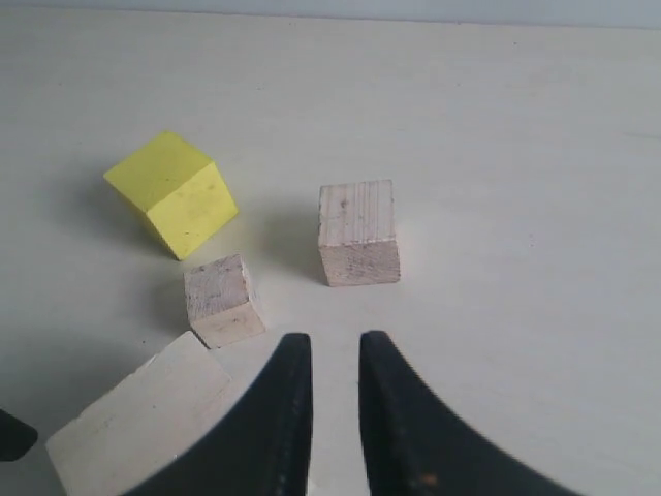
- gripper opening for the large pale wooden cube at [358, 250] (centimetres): 4.7
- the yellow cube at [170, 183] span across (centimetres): 8.3
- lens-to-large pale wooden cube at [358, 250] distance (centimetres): 31.7
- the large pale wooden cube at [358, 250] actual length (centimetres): 6.9
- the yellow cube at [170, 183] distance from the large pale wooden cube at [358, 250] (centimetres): 14.4
